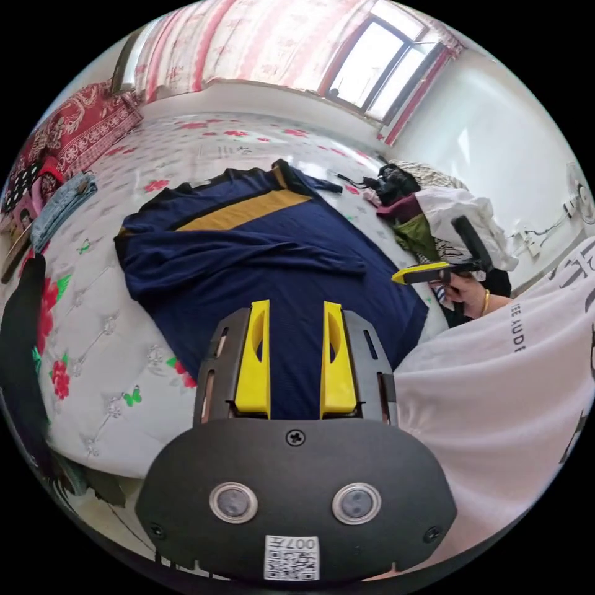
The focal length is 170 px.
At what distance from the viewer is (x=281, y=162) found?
499 mm

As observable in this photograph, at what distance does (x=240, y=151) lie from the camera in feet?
2.050

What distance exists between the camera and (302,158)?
0.772 meters

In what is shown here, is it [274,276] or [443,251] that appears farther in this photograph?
[443,251]

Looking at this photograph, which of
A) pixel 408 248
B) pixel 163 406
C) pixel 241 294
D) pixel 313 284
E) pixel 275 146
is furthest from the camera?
pixel 275 146

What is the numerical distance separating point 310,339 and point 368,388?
0.260 metres

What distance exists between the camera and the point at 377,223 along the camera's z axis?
0.650m

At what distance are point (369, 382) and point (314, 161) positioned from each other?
111.2 cm

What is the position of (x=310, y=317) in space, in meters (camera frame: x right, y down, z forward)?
(0.021, 0.028, 0.346)

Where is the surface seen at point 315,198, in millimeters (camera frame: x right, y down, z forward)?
(54, -371, 557)

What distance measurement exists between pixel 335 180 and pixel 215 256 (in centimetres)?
75.2

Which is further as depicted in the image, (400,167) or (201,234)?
(400,167)

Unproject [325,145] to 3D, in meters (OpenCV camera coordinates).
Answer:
(0.210, -1.312, 1.101)

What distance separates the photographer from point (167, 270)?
0.917ft

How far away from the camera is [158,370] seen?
0.217 meters

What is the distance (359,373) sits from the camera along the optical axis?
0.073 meters

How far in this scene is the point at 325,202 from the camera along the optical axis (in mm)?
558

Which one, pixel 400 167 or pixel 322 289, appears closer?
pixel 322 289

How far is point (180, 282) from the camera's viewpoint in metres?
0.278

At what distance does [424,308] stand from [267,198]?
0.621m

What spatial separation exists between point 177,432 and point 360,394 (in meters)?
0.292

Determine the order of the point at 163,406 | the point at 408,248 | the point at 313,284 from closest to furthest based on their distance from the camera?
the point at 163,406 → the point at 313,284 → the point at 408,248

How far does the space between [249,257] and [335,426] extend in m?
0.350
